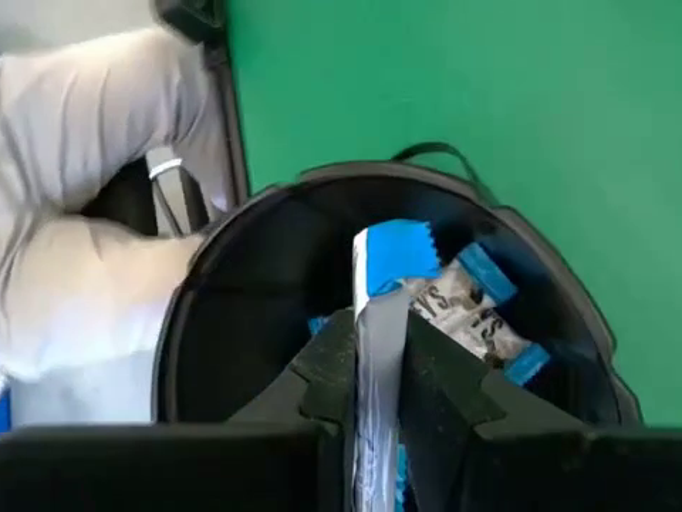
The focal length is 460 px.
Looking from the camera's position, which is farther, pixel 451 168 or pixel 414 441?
pixel 451 168

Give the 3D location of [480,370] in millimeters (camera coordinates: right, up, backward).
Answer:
(22, -18, -73)

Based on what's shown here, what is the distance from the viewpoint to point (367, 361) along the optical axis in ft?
0.29

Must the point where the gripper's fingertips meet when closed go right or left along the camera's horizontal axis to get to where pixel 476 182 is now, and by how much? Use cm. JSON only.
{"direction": "right", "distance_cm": 7.3}

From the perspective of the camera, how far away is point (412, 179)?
0.16m

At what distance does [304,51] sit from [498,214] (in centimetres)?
24.3

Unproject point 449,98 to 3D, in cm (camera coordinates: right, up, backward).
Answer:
(6.8, 9.8, -28.8)

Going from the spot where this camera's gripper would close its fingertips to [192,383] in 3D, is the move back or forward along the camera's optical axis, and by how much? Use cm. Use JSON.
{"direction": "forward", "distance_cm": 9.2}

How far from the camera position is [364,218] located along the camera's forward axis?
0.696ft

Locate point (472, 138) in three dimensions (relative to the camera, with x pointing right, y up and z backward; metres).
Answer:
(0.080, 0.071, -0.281)

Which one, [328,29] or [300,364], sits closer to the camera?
[300,364]

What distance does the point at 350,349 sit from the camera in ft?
0.27

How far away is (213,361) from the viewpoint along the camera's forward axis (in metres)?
0.21

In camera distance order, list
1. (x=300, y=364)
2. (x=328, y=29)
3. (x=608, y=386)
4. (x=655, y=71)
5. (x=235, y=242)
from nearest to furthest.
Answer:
1. (x=300, y=364)
2. (x=608, y=386)
3. (x=235, y=242)
4. (x=655, y=71)
5. (x=328, y=29)

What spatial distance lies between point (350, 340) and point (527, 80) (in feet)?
0.80

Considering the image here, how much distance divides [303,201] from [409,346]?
0.11 metres

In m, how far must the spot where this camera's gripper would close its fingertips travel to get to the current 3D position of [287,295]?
0.14

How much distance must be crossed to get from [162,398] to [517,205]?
21.3 centimetres

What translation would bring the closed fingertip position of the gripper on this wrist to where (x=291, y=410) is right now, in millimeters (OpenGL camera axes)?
(-15, -3, 48)

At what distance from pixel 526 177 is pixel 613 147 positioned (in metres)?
0.05

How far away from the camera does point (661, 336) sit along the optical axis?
23.8 centimetres

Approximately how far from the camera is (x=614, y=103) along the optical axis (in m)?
0.25

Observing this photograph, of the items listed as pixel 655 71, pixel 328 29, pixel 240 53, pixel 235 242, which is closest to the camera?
pixel 235 242

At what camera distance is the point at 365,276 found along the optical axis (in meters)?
0.09

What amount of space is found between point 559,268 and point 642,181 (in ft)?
0.50

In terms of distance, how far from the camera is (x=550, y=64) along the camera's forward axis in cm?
26.5
